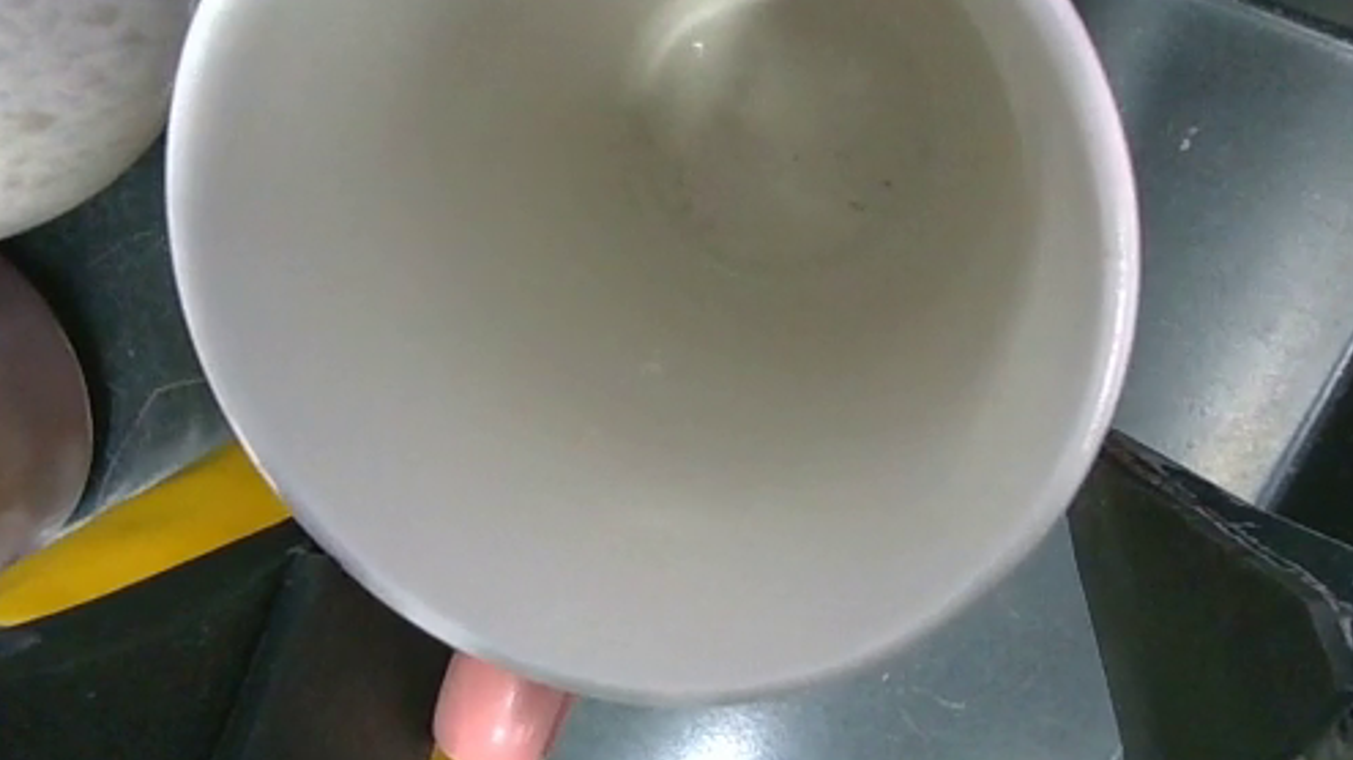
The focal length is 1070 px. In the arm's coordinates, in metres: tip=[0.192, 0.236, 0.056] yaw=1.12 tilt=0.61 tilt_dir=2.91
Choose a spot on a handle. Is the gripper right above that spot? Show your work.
Handle: pixel (496, 720)
Where the gripper would land: (778, 454)
Error right in the picture: about -0.023 m
Error up in the picture: about -0.014 m
Picture right, in the arm's axes = (cos(yaw), sin(yaw)) = (cos(1.12), sin(1.12)) = (0.436, 0.900)
Picture up, in the arm's axes = (-sin(yaw), cos(yaw)) = (-0.900, 0.436)
Move = error right * picture right + error up * picture up = -0.023 * (0.436, 0.900) + (-0.014) * (-0.900, 0.436) = (0.003, -0.027) m
New position = tip + move = (0.192, 0.236) + (0.003, -0.027) = (0.195, 0.209) m
Distance to move = sqrt(0.003^2 + (-0.027)^2) = 0.027 m
Lined up (within 0.02 m)? 0.027 >= 0.02, so no
